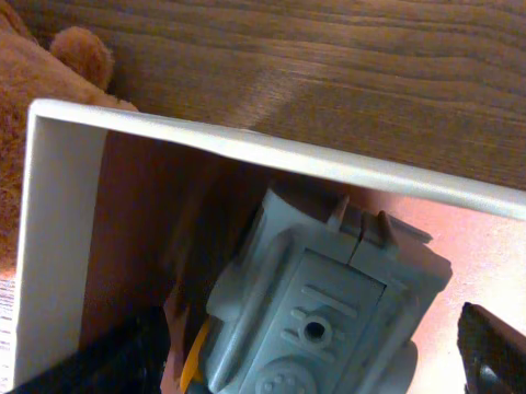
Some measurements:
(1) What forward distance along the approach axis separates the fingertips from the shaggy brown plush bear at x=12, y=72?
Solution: ~3 centimeters
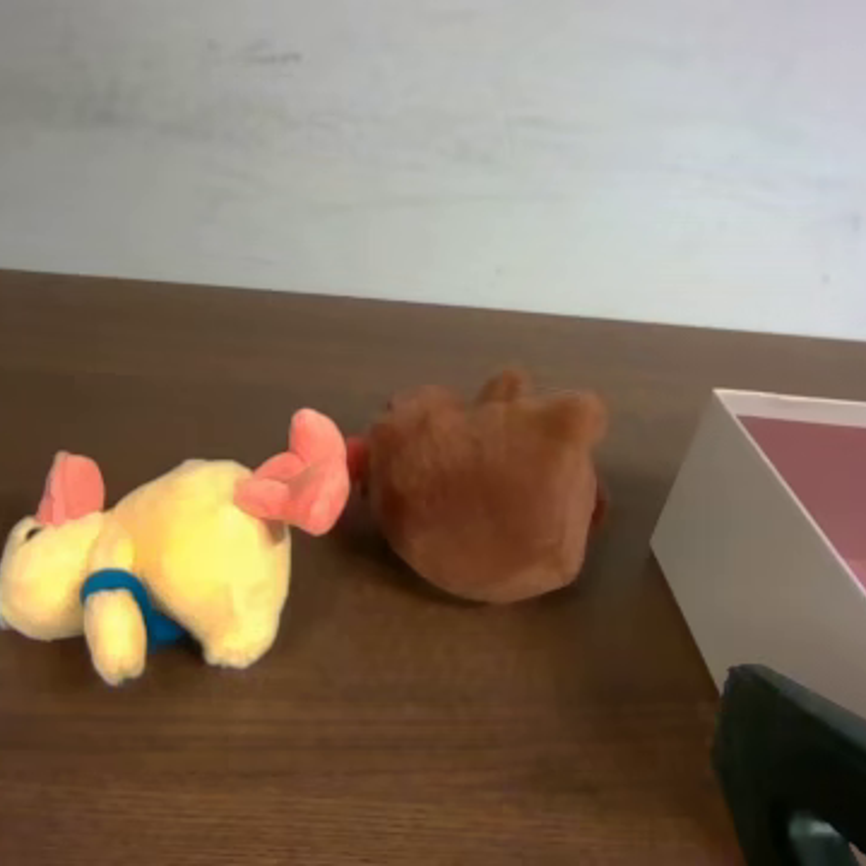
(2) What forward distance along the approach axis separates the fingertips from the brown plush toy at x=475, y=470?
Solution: ~22 centimeters
